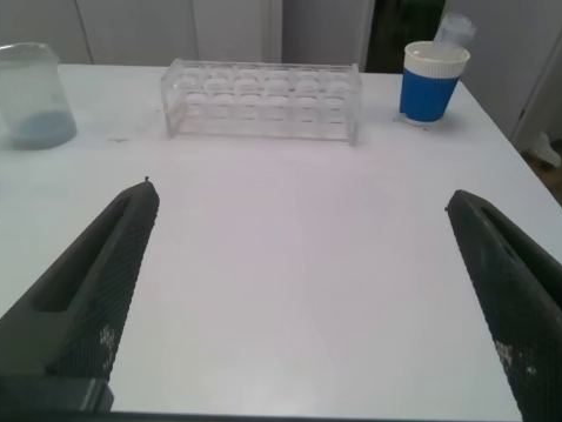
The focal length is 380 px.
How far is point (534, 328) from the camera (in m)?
0.080
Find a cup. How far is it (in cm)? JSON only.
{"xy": [432, 75], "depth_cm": 46.0}
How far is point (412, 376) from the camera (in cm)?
24.9
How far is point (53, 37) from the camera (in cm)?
132.4
